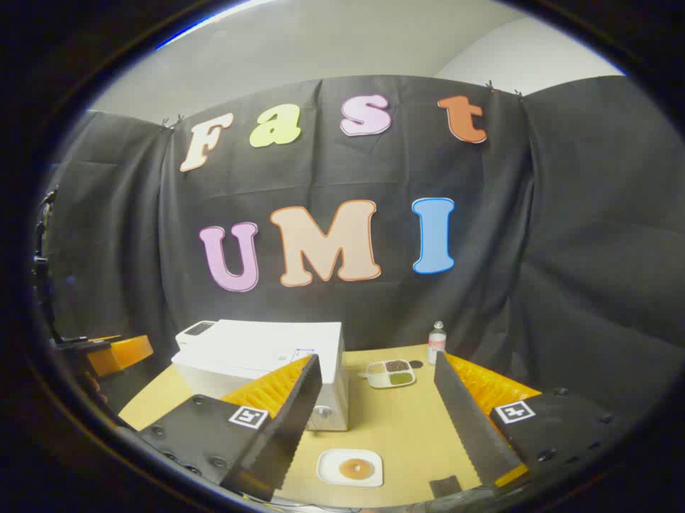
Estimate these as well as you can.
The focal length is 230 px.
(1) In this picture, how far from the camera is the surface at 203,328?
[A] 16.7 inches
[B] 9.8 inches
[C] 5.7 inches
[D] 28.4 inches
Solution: [D] 28.4 inches
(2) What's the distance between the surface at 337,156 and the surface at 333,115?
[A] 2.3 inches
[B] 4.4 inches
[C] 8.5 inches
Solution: [C] 8.5 inches
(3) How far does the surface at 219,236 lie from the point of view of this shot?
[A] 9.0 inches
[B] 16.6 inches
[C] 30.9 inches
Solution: [C] 30.9 inches
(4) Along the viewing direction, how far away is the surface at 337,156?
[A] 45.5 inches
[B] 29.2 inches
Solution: [B] 29.2 inches
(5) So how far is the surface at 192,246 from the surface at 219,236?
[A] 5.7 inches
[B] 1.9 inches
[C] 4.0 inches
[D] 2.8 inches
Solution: [A] 5.7 inches
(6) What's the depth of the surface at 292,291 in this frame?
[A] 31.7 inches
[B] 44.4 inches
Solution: [A] 31.7 inches
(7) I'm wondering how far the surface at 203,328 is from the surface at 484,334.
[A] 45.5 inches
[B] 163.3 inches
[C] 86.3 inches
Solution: [A] 45.5 inches
